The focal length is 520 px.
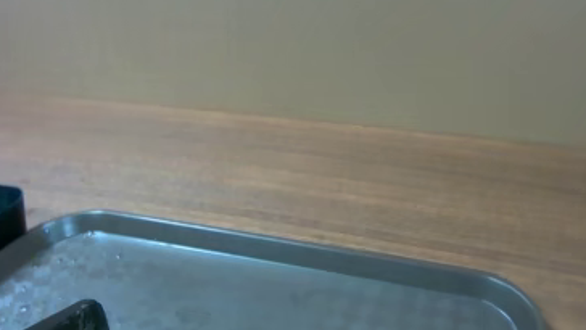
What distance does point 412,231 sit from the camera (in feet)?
1.462

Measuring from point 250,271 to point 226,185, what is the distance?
5.79 inches

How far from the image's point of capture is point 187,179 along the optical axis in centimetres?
56.4

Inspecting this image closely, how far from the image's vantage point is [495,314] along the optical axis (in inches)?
13.57

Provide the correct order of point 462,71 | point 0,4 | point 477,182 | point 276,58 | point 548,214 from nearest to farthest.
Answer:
point 548,214 → point 477,182 → point 462,71 → point 276,58 → point 0,4

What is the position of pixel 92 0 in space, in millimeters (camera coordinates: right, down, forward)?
(-267, -222, 730)

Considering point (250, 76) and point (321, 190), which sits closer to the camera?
point (321, 190)

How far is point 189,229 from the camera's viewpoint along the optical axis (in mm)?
451

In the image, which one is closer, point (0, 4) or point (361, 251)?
point (361, 251)

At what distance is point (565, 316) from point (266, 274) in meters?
0.216

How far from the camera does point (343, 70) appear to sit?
63.3cm

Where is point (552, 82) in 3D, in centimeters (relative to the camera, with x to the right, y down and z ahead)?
(28.7, -9.0, 54.1)

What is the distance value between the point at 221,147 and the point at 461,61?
0.295 metres

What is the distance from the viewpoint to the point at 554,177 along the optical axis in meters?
0.506

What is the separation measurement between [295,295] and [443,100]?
0.326 metres

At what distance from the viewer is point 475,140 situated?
23.27 inches

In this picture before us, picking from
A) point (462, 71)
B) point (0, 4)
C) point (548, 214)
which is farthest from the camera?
point (0, 4)

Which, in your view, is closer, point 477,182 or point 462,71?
point 477,182

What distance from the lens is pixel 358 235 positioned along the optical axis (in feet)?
1.470

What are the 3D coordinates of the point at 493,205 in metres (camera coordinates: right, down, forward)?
(0.187, 0.038, 0.470)

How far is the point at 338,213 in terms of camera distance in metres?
0.482

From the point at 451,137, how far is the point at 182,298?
363 millimetres

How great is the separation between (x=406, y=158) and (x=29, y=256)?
363 mm
